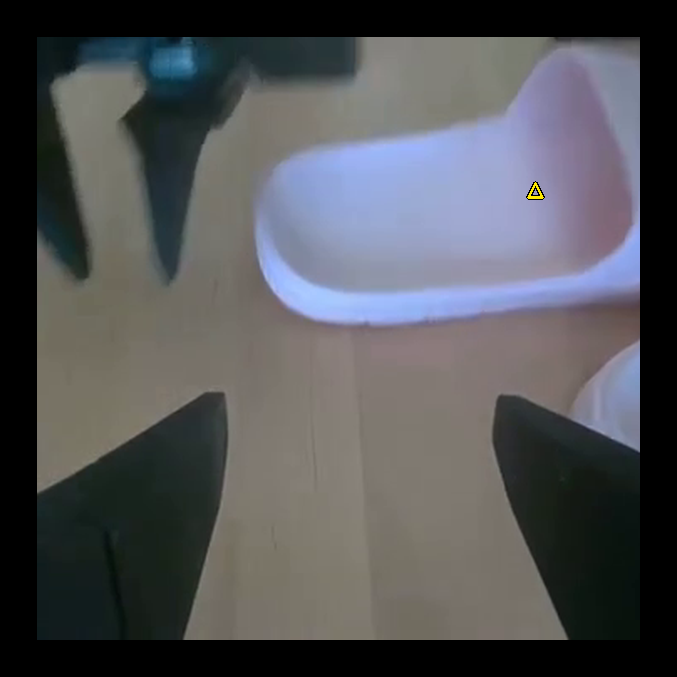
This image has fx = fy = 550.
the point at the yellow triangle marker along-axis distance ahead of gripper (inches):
6.3
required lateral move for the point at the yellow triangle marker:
right
